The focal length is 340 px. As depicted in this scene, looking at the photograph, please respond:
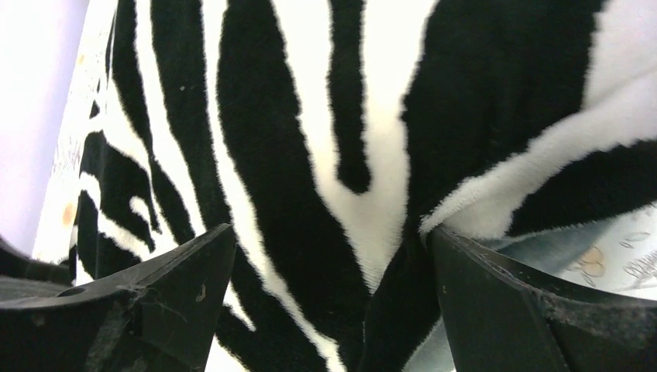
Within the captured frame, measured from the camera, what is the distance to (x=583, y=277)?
17.5 cm

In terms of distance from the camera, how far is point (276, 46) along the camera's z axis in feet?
0.55

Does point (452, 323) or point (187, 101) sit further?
point (187, 101)

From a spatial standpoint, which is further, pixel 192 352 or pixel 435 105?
pixel 435 105

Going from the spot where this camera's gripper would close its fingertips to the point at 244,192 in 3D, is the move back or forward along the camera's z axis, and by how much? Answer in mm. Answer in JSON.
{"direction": "forward", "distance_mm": 26}

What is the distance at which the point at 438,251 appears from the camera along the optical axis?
0.13 m

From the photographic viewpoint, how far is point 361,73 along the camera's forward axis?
0.14 meters

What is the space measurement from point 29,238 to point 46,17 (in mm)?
429

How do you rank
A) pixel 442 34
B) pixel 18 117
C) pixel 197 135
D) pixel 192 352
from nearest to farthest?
1. pixel 192 352
2. pixel 442 34
3. pixel 197 135
4. pixel 18 117

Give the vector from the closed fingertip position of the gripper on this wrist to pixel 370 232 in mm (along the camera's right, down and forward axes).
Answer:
(18, 2, 1)

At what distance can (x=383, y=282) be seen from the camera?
0.14m

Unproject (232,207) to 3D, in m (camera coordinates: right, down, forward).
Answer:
(-0.053, 0.011, 0.179)

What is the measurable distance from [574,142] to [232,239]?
13.7 centimetres

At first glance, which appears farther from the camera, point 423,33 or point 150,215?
point 150,215

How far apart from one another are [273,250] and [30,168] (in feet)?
2.37

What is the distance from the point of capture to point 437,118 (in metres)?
0.13

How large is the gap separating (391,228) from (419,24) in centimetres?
8.7

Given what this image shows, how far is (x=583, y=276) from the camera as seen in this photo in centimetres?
17.5

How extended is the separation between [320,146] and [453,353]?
9.9 cm

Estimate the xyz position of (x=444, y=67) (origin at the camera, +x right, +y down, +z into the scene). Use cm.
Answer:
(4.4, -4.7, 13.1)

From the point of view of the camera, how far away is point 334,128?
0.15 metres

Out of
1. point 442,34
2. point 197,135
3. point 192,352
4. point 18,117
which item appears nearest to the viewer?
point 192,352

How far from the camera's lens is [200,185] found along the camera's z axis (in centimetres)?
19.4

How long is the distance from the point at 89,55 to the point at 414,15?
0.69 m

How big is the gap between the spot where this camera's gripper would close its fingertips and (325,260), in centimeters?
2.0

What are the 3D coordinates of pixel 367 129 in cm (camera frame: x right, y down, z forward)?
(1.5, -2.5, 14.4)

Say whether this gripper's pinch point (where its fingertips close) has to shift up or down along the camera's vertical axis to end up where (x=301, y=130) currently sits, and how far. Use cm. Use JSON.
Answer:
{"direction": "up", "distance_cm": 4.5}
